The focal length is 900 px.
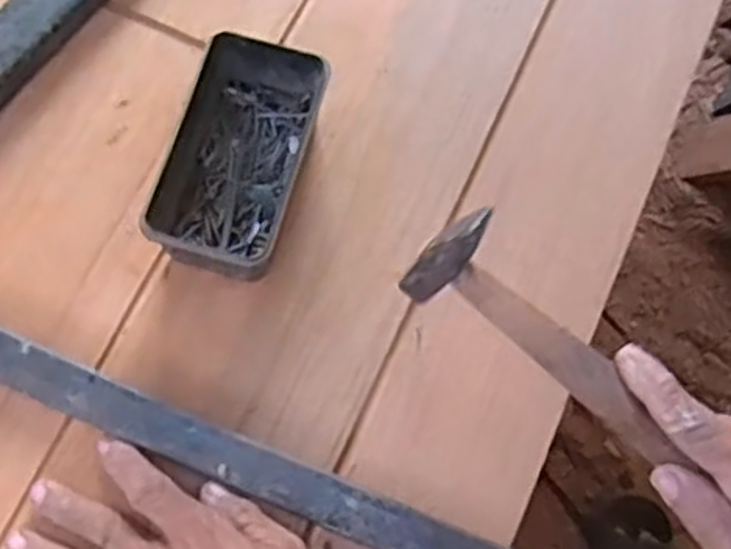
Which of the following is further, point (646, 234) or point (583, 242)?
point (646, 234)

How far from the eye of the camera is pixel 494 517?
1.760 feet

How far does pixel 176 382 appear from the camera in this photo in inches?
21.63

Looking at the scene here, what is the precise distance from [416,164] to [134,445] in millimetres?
250

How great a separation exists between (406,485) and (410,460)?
0.048 ft

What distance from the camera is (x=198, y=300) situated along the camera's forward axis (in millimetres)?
571

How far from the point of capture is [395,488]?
53.9 centimetres

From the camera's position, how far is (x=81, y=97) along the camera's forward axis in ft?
1.983

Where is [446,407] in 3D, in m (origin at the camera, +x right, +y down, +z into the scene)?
(0.049, 0.080, 0.548)

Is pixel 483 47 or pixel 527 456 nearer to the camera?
pixel 527 456

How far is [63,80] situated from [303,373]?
258 mm

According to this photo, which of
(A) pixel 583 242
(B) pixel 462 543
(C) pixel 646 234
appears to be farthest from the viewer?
(C) pixel 646 234

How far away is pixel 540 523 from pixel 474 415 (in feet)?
2.333

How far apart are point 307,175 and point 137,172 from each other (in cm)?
11.2

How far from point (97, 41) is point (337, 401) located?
295mm

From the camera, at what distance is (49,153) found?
592mm

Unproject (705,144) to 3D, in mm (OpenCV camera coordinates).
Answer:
(485, -186, 1290)

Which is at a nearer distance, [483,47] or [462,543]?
[462,543]

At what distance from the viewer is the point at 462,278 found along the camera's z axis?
1.451 feet

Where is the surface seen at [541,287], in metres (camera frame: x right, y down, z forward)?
(0.110, 0.008, 0.567)

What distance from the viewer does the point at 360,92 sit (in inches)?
23.90

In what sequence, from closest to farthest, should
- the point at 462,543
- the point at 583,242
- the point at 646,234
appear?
the point at 462,543
the point at 583,242
the point at 646,234

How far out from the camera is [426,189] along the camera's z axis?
59.1 centimetres
